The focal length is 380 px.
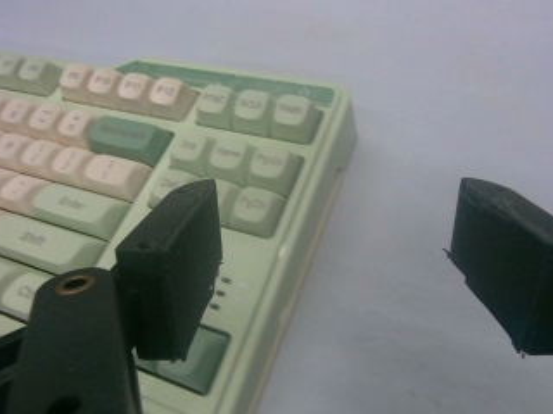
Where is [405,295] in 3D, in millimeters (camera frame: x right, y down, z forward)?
(52, 36, 147)

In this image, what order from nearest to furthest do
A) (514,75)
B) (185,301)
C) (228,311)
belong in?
1. (185,301)
2. (228,311)
3. (514,75)

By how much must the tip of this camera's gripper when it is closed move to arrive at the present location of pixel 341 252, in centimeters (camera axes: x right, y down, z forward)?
(0.9, 1.4, 5.2)

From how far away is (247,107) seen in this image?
165 millimetres

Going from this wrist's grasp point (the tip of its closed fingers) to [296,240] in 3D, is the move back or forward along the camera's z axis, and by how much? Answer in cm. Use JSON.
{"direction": "forward", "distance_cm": 3.2}

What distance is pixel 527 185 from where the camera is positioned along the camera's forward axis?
0.533 feet

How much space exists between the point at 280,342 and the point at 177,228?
0.278ft

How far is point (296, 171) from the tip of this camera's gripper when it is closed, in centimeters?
5.0

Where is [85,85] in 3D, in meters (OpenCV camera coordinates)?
(-0.096, -0.062, 0.199)

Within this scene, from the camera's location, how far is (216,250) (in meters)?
0.10

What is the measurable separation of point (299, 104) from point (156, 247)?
4.17 inches

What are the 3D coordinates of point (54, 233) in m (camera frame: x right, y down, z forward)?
(-0.088, 0.011, 0.158)

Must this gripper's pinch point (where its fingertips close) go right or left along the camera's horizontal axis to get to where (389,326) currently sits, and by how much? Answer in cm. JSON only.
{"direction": "right", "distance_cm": 2.5}

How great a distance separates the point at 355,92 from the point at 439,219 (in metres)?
0.10

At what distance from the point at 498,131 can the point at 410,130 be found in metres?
0.04

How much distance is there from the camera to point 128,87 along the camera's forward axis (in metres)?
0.19

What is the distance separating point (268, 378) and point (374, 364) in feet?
0.13

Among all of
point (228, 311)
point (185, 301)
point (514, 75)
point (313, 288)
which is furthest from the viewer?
point (514, 75)

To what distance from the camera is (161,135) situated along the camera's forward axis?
0.17 meters

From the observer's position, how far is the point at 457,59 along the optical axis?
0.707 ft

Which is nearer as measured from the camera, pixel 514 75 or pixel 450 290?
pixel 450 290

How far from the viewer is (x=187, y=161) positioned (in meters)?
0.16

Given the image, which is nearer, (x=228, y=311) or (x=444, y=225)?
(x=228, y=311)

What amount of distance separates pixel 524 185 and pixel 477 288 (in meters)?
0.10

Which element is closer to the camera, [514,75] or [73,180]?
[73,180]

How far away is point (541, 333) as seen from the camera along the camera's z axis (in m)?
0.07

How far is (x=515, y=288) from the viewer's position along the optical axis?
0.240 ft
